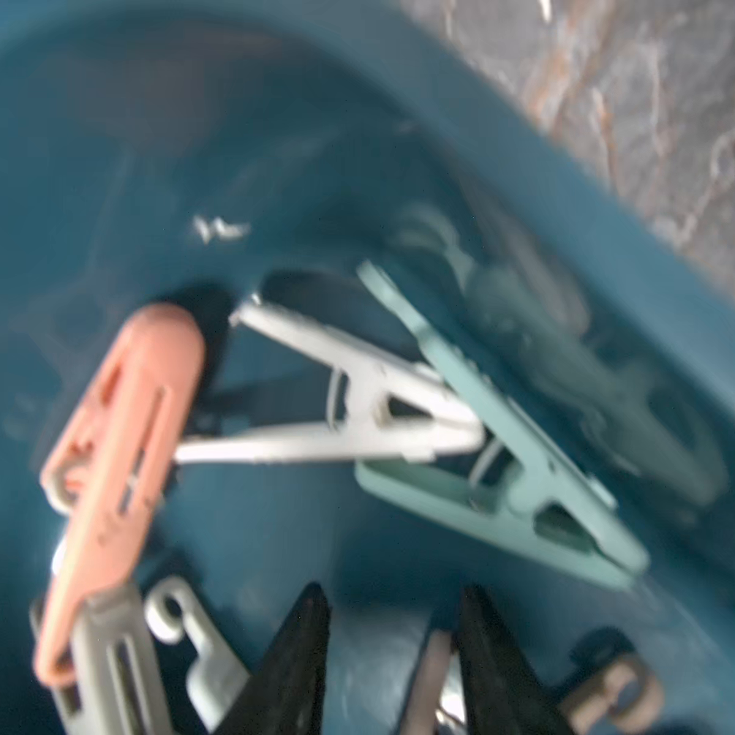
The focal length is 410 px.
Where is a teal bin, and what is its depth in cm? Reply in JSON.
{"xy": [70, 131], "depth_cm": 5.1}
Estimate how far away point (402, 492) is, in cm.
8.7
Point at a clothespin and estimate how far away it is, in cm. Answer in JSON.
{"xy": [111, 455], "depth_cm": 8.3}
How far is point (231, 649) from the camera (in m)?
0.11
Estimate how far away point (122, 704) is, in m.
0.09
